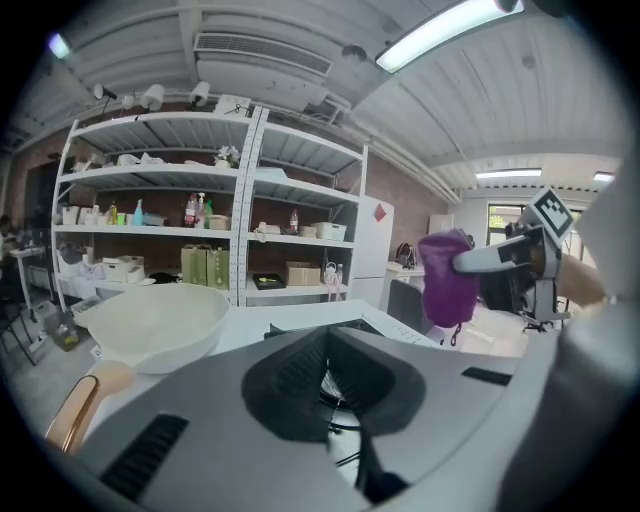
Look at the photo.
Q1. the depth at the cloth at [446, 280]? Report lengths in centimetres.
A1. Around 17 centimetres

Q2. Measure the cloth at [446, 280] to pixel [441, 181], straight line. Report lengths in centimetres.
A2. Around 353 centimetres

Q3. Straight-line distance, pixel [418, 220] to pixel [443, 196]? Report lengths in centimetres.
A3. Around 128 centimetres

Q4. Ranking pixel [443, 196] and pixel [231, 342] by distance from the camera, which comes out farther?
A4. Pixel [443, 196]

